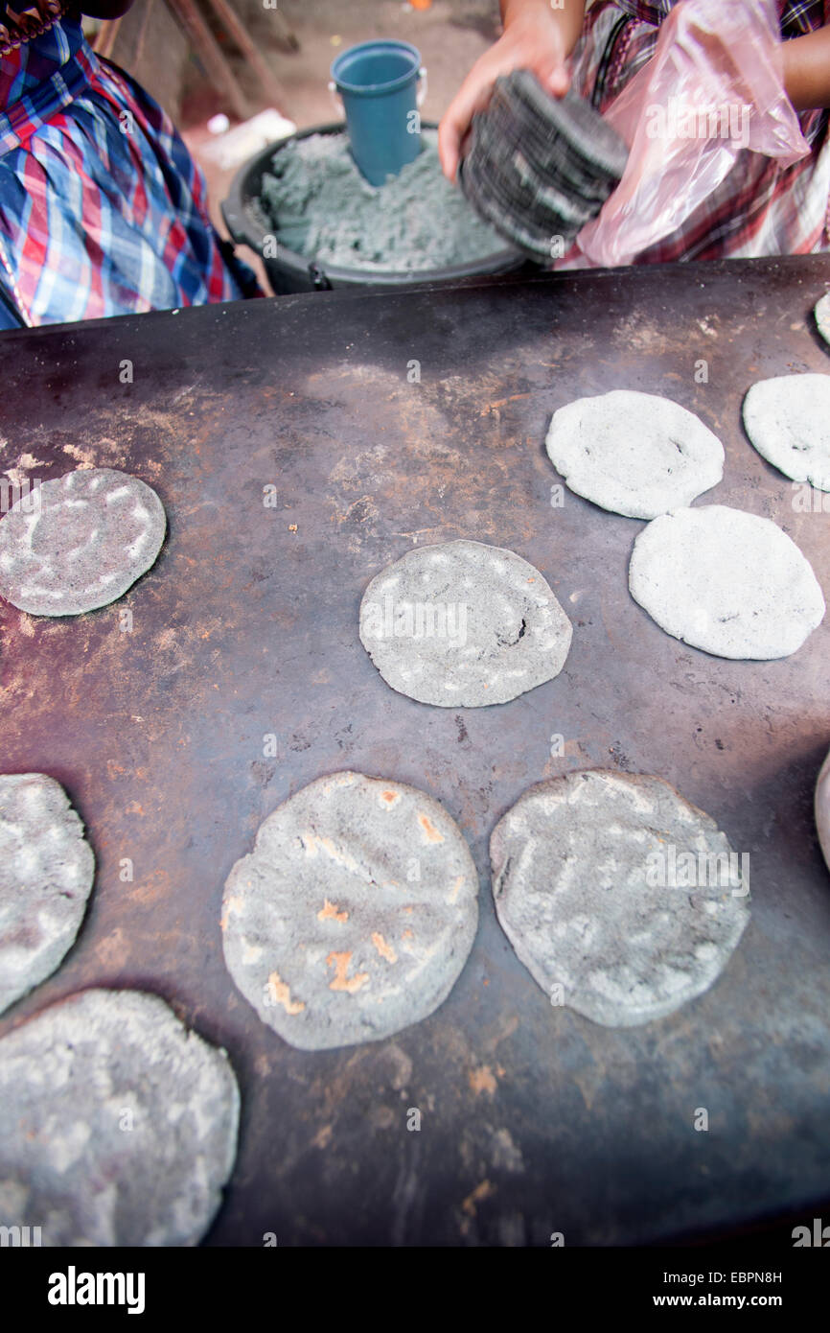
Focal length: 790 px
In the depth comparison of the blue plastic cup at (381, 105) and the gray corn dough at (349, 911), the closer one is the gray corn dough.
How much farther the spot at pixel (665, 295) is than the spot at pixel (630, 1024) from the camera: 7 inches.
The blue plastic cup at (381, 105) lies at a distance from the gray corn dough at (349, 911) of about 26 inches.
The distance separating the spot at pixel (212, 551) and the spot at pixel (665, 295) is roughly 13 inches.
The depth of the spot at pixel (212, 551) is 17 inches.
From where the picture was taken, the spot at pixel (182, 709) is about 15 inches away.
